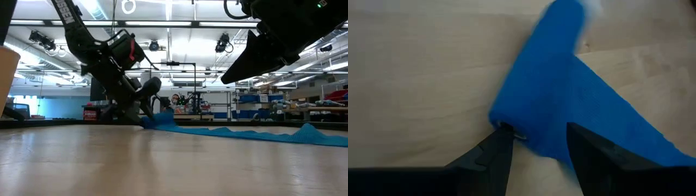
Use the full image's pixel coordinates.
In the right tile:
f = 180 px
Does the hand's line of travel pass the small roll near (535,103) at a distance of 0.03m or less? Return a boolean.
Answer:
True
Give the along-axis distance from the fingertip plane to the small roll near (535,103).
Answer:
0.013m.
